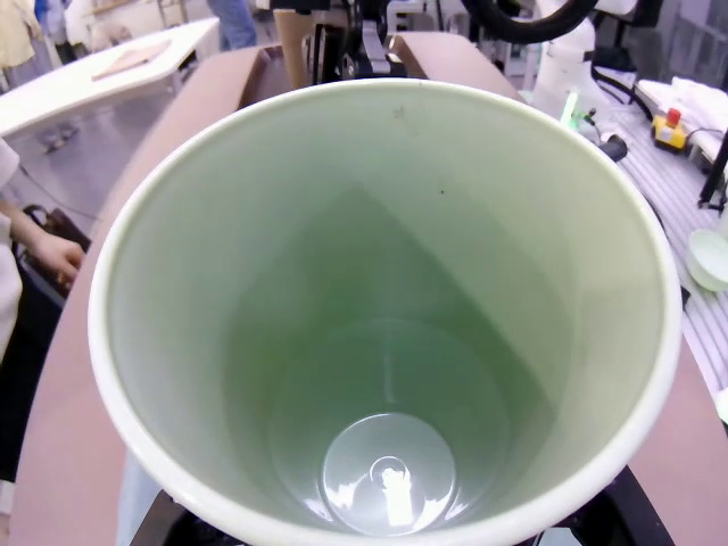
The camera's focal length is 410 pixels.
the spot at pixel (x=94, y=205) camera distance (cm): 197.6
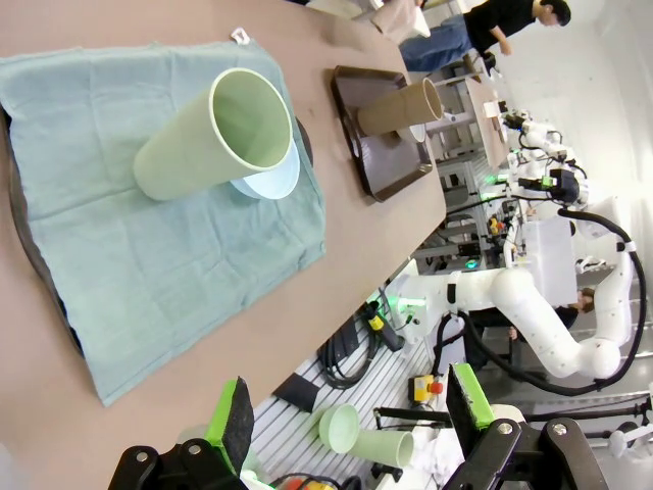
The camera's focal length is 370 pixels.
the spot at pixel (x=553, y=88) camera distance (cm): 385.2
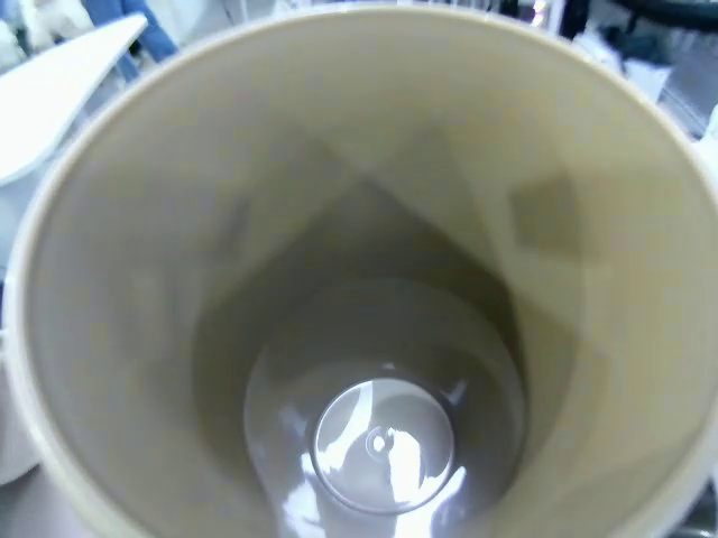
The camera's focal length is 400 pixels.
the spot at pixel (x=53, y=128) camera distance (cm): 49.0
